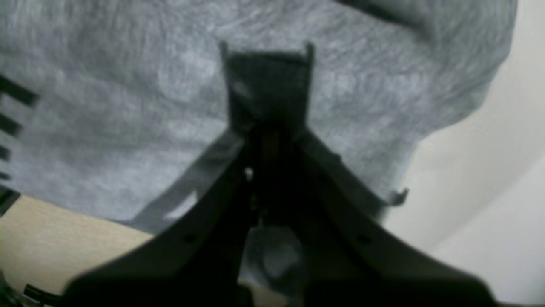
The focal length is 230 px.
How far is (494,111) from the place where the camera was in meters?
0.126

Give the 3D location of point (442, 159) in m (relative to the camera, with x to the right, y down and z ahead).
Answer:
(0.101, 0.003, 0.139)

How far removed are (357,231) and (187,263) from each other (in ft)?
0.139

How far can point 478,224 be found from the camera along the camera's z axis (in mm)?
169

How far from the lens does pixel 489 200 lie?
0.158 meters

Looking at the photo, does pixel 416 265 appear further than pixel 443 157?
No

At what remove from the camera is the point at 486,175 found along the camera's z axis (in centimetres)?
14.8

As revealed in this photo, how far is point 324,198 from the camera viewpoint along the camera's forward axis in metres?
0.075

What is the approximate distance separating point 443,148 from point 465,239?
9.2 cm

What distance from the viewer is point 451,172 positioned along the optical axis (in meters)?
0.144

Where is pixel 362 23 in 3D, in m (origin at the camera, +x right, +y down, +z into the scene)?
(0.036, -0.052, 0.093)

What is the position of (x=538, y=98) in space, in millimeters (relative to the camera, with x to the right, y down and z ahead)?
(143, -30, 123)

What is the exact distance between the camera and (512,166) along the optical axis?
0.144 meters

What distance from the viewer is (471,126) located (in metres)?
0.130

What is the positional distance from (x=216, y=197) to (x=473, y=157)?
0.154 metres

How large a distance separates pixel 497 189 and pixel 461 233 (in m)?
0.042

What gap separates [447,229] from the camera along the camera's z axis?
17.0 centimetres

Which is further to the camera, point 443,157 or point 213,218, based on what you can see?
point 443,157

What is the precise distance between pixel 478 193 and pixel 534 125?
0.051 m

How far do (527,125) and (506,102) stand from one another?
0.076 ft
